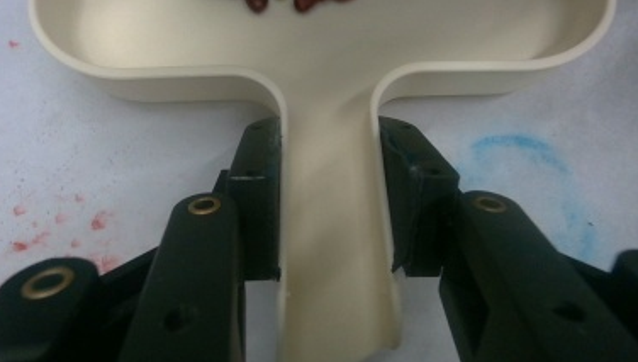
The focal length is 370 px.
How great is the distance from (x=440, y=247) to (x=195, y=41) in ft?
0.32

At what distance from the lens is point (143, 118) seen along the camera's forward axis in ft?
0.40

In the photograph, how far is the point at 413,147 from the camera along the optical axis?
0.08m

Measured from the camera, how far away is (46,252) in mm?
111

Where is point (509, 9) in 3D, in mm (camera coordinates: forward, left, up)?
(124, -64, 58)

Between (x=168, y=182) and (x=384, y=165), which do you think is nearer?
(x=384, y=165)

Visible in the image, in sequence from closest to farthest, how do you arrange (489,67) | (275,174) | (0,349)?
(0,349)
(275,174)
(489,67)

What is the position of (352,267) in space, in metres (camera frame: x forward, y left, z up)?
(0.097, -0.009, -0.023)

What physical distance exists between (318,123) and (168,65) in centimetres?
5.2

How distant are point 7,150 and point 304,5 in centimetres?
11.0

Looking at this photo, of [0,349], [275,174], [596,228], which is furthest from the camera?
[596,228]

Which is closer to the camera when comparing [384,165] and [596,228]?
[384,165]

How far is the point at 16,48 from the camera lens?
12.8 centimetres

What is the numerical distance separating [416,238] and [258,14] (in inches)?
3.69

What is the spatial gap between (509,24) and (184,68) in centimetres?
10.5

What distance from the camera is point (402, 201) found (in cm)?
7.4

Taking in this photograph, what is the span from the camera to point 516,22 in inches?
4.78

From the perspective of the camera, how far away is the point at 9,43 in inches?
5.07

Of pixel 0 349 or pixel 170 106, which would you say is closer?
pixel 0 349

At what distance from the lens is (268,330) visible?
0.333ft

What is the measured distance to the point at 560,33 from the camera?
0.11 meters

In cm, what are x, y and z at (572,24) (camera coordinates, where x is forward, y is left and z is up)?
(11.1, -7.6, 4.7)
